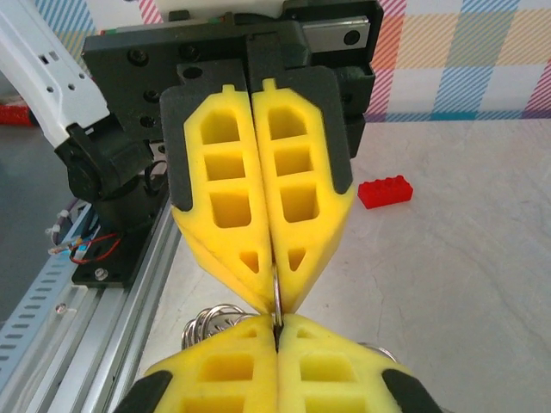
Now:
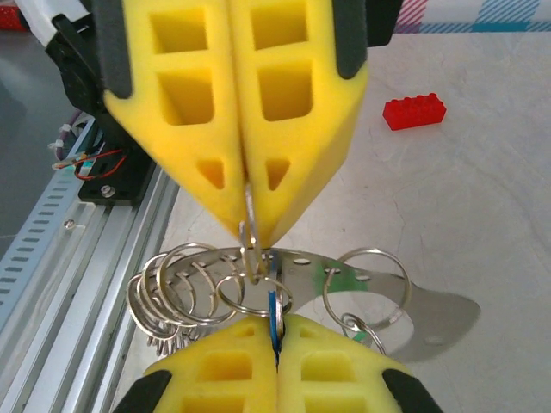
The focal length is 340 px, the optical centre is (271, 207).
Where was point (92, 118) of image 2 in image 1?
[89, 204]
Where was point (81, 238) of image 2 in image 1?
[72, 321]
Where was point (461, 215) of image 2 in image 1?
[435, 287]
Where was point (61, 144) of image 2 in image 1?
[58, 229]
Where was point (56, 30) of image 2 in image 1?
[69, 135]
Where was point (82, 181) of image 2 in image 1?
[76, 264]
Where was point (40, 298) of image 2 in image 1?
[24, 388]
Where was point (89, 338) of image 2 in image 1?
out of view
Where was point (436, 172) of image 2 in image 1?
[410, 246]
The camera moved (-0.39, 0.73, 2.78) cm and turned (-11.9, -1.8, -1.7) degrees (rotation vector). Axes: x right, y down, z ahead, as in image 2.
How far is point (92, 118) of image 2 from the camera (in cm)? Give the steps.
In image 1: (89, 204)
Lens distortion: small
Corrected for the turn = (89, 204) rotated by (11.9, 1.8, 1.7) degrees = (99, 127)
Disparity in y = 127 - 118 = 9 px, too small to triangulate
Estimated depth: about 45.1 cm
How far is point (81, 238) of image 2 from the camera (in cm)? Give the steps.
In image 1: (72, 321)
Lens distortion: small
Corrected for the turn = (72, 321) rotated by (11.9, 1.8, 1.7) degrees = (92, 240)
Disparity in x = 92 - 81 = 11 px
Pixels from centre = 92 - 271 = -179 px
Depth = (focal length * move right - pixels from centre * move ahead) / disparity = (340 * (-0.39) - (-179) * 2.78) / 11 = (-132.6 - (-497.62)) / 11 = 365.02 / 11 = 33.2 cm
